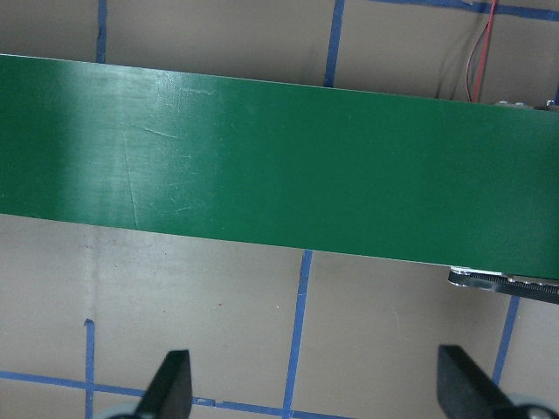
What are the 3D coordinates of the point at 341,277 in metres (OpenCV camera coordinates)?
(0.068, 0.077, 0.460)

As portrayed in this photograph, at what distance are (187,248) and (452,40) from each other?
35.5cm

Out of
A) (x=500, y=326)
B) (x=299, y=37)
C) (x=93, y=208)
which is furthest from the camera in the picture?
(x=500, y=326)

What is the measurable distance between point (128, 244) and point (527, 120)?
420mm

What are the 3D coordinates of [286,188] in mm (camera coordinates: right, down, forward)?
(4, -19, 371)

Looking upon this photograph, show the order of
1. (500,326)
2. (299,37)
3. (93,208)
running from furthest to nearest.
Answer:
(500,326) > (299,37) > (93,208)

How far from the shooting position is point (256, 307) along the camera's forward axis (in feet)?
1.549

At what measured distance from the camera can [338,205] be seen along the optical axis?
1.219 feet

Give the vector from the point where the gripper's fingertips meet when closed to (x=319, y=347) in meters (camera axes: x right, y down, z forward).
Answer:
(0.033, 0.105, 0.318)

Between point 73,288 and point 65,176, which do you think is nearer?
point 65,176

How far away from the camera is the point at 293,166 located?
1.206 ft

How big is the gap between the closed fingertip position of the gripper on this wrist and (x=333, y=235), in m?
0.222

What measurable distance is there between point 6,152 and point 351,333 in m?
0.402

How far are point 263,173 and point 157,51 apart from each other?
0.180 metres

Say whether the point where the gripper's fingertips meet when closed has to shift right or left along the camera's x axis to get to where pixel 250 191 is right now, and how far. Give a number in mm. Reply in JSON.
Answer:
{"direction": "left", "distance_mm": 40}

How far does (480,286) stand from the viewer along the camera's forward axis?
40.4 cm

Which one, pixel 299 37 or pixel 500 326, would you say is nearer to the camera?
pixel 299 37

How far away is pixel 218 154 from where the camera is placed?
1.213ft

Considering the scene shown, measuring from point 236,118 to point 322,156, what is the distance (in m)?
0.085

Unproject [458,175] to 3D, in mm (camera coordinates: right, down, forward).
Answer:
(158, -31, 362)

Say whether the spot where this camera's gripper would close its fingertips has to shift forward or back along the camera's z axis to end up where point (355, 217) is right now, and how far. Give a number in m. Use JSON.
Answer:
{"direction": "forward", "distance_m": 0.212}

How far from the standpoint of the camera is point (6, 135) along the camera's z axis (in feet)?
1.227

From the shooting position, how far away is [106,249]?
467 millimetres

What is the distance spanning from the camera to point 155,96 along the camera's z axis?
364 mm

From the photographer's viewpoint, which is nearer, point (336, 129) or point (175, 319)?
point (336, 129)

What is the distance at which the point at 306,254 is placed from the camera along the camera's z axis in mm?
457

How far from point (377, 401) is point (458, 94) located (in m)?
0.362
